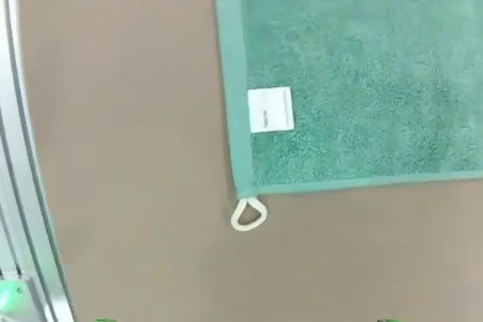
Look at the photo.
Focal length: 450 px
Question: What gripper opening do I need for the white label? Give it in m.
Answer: 0.031 m.

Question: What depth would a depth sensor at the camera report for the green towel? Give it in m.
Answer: 0.298 m.

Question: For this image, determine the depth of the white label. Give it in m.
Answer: 0.320 m.

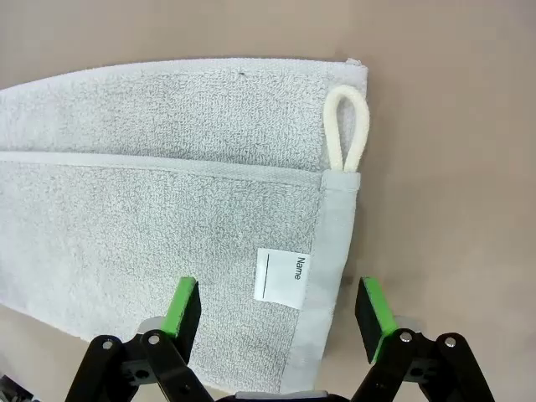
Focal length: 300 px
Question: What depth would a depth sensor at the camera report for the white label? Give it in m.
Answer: 0.160 m.

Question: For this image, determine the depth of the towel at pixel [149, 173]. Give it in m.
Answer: 0.150 m.

